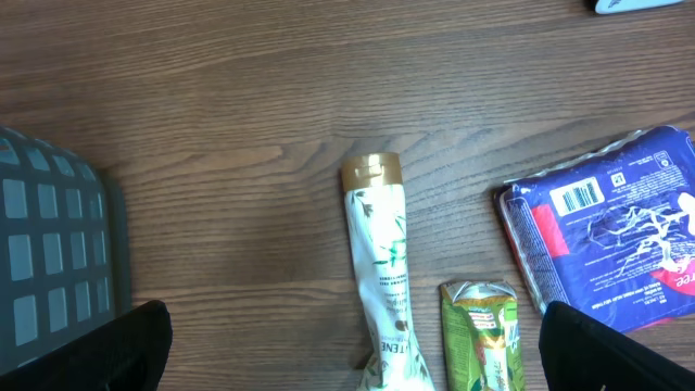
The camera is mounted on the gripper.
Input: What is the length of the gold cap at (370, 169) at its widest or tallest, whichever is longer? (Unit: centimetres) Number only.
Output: 4
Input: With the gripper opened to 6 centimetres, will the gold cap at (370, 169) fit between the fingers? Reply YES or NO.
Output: YES
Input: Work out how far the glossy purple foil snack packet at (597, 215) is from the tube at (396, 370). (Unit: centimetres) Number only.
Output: 18
